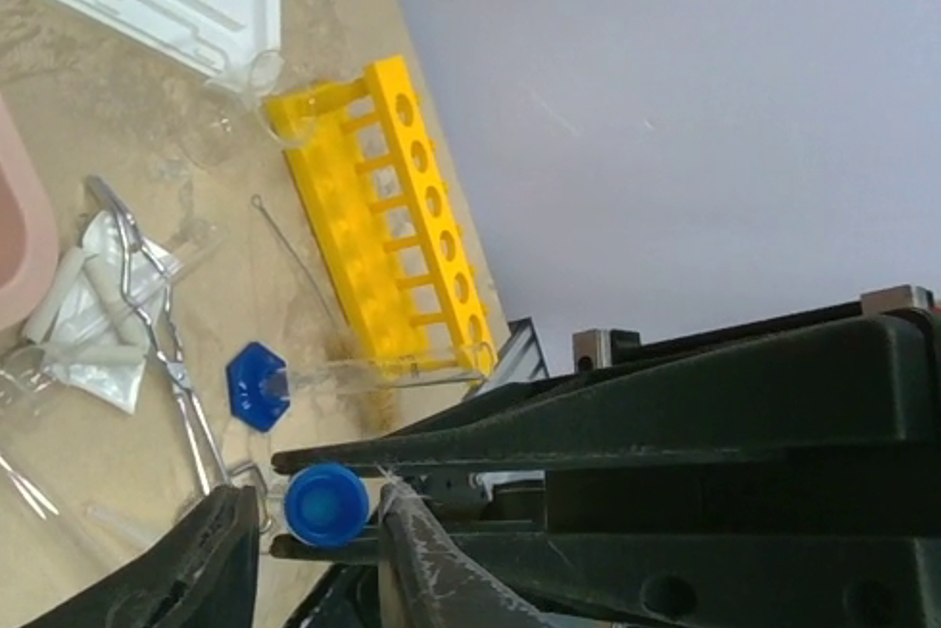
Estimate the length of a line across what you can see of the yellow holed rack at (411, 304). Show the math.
Real span ≈ 9.9 cm
Edge pixels: (324, 255), (451, 210)
Span in pixels = √((451 − 324)² + (255 − 210)²) = 135 px
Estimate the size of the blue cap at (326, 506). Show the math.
Real span ≈ 1.3 cm
Edge pixels: (326, 463), (326, 548)
Span in pixels = 548 − 463 = 85 px
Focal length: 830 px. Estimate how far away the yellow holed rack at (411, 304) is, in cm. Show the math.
Depth = focal length × real span ÷ span in pixels = 830 × 9.9 ÷ 135 = 60.9 cm
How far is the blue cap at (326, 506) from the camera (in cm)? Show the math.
Depth = focal length × real span ÷ span in pixels = 830 × 1.3 ÷ 85 = 12.7 cm
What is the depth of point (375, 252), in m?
0.634
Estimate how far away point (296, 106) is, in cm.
57.7
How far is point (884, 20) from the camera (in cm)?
58.9
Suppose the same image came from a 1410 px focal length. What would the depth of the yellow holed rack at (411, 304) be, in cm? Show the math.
Depth = focal length × real span ÷ span in pixels = 1410 × 9.9 ÷ 135 = 103.4 cm
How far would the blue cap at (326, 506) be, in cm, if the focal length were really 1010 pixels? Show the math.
Depth = focal length × real span ÷ span in pixels = 1010 × 1.3 ÷ 85 = 15.4 cm
